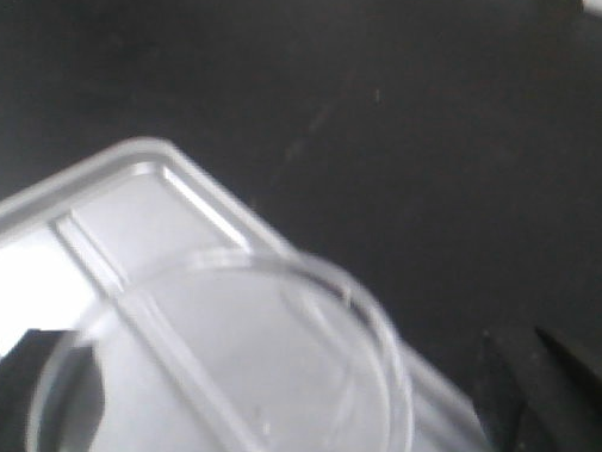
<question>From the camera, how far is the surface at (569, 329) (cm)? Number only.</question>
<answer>20.3</answer>
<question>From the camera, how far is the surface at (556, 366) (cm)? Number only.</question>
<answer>9.6</answer>
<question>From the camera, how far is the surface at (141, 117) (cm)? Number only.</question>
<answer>29.7</answer>
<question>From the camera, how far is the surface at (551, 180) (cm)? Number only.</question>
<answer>25.6</answer>
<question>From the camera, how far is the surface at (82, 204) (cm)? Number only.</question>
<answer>24.5</answer>
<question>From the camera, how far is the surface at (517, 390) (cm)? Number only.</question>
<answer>9.2</answer>
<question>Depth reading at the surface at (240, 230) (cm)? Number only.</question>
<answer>23.3</answer>
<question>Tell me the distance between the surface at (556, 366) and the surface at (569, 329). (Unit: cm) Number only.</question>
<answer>11.8</answer>
